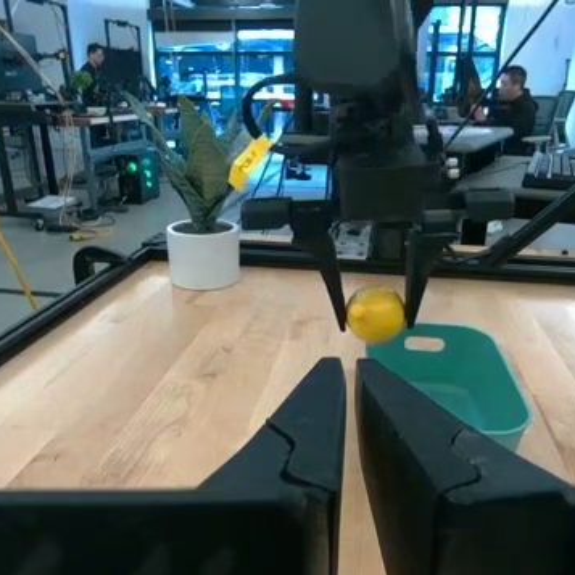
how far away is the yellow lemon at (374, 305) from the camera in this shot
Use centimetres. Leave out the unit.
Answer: 36.4
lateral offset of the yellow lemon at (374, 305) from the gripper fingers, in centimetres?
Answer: 3.7 to the right
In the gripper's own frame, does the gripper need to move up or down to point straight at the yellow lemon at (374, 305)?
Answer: down
